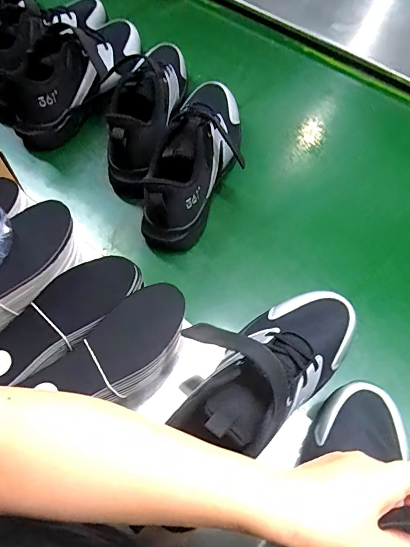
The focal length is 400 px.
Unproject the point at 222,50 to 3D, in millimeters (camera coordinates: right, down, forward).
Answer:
(32, -415, 742)

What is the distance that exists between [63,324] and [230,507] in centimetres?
27.1

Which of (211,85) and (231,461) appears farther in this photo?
(211,85)

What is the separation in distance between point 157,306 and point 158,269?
13.6 cm

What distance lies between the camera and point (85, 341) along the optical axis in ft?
1.368

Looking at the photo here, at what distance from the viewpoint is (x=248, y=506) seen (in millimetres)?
236

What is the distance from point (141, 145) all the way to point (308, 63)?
15.83 inches

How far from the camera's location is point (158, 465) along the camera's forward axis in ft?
0.769

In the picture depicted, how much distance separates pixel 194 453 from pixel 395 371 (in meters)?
0.327

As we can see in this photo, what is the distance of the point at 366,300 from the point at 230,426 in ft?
0.986

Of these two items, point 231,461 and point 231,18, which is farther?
point 231,18

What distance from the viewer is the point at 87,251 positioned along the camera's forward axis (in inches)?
20.54

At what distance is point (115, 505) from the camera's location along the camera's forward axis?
0.757 feet

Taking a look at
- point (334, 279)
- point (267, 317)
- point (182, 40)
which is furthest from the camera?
point (182, 40)

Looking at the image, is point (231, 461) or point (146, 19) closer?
point (231, 461)

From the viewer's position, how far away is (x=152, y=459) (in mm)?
236

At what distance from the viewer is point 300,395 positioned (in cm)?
37.1

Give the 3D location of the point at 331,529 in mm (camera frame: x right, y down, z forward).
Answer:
(74, 150, 233)

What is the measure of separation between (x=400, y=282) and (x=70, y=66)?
57.6 cm

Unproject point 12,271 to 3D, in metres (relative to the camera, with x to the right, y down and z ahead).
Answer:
(-0.201, -0.003, 0.419)

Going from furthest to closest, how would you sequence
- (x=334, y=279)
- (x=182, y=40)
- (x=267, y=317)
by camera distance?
(x=182, y=40) → (x=334, y=279) → (x=267, y=317)

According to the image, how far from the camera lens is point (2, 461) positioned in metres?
0.214

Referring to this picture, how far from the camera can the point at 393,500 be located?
25.1 centimetres
